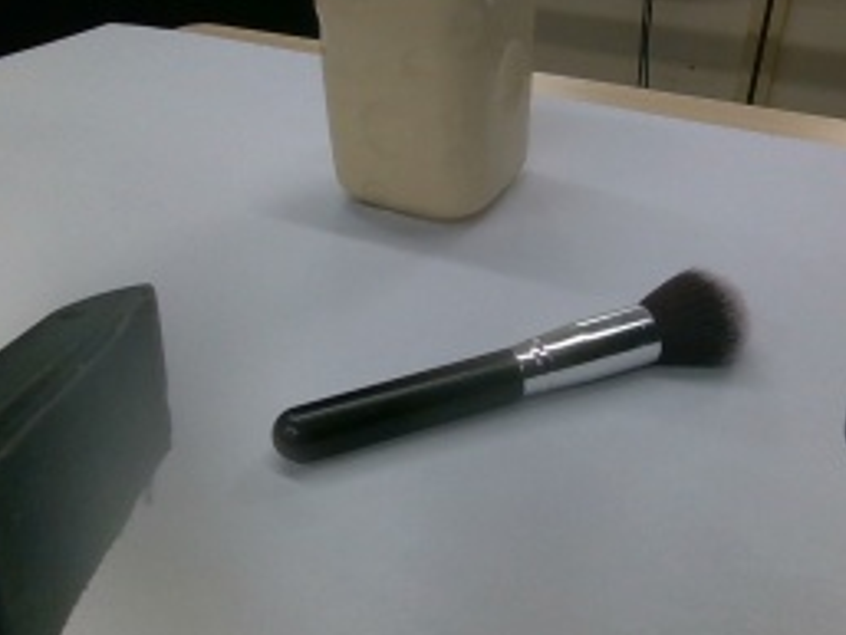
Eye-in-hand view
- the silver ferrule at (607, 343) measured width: 2.0 cm
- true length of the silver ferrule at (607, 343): 4.9 cm
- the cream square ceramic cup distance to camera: 27.9 cm
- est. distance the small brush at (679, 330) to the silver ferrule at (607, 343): 2.6 cm
